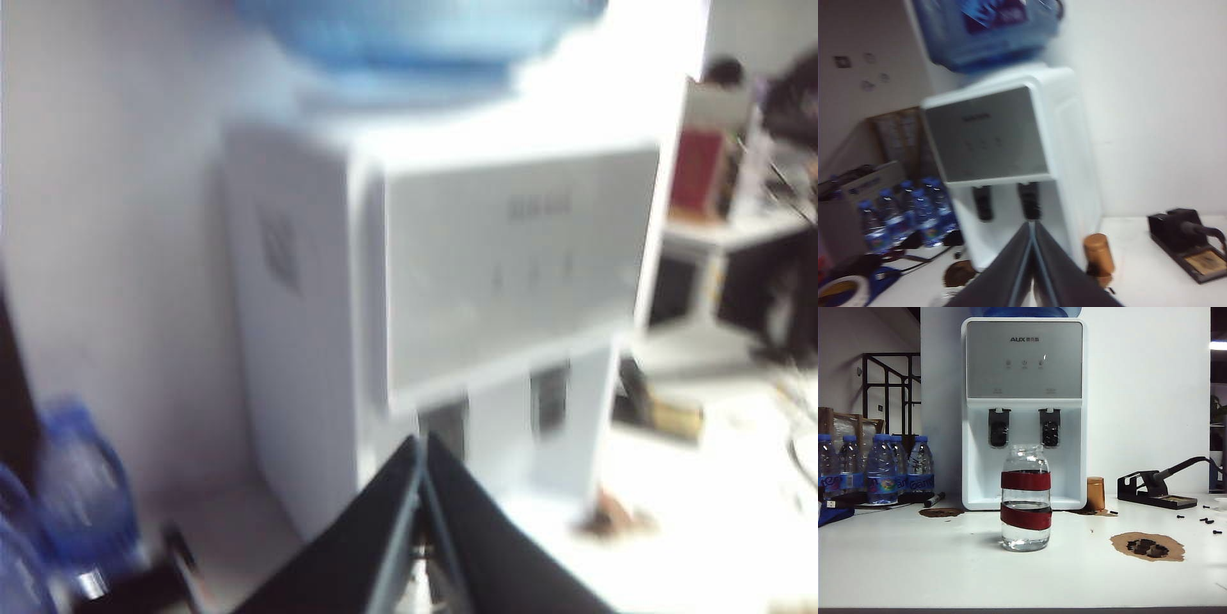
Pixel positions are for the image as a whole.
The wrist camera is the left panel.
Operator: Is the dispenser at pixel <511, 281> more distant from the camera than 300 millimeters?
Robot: yes
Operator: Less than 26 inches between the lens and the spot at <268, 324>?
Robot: yes
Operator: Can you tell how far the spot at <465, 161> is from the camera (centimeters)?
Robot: 32.8 centimeters or so.
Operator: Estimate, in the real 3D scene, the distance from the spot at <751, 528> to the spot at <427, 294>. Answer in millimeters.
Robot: roughly 434 millimeters
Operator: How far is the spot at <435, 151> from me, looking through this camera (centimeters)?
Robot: Approximately 32.0 centimeters.
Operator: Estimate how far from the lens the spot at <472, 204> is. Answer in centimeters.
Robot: It's 34.1 centimeters away.
